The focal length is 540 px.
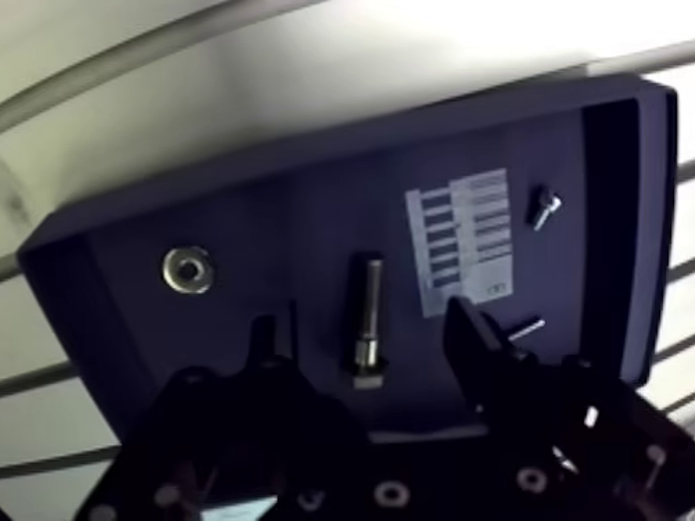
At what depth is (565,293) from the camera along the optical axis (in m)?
0.199

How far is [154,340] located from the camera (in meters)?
0.181

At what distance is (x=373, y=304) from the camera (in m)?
0.176

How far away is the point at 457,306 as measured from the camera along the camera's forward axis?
17.3 centimetres

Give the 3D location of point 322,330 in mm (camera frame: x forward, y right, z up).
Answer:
(189, -9, -25)

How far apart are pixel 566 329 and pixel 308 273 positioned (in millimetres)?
112

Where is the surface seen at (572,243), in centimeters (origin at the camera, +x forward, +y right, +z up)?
(18.8, 8.5, 0.7)

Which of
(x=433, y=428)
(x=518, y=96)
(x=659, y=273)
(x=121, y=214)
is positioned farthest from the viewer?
(x=433, y=428)

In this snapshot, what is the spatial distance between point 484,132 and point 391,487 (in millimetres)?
119

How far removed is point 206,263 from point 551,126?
0.408 ft

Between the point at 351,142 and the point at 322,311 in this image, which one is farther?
the point at 322,311

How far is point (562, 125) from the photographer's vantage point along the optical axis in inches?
6.56

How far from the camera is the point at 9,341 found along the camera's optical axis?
17.9 cm

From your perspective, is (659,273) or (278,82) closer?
(278,82)

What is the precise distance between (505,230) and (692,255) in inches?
4.44

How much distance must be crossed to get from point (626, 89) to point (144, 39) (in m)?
0.149

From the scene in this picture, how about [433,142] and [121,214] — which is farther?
[433,142]

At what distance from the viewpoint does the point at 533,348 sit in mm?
208

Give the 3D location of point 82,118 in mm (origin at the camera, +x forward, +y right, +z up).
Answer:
(148, -82, 45)

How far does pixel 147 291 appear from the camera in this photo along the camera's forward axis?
0.172 meters

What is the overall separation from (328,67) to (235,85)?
0.029m

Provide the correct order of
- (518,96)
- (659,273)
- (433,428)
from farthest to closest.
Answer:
(433,428), (659,273), (518,96)

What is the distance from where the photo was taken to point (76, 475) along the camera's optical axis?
0.220 m
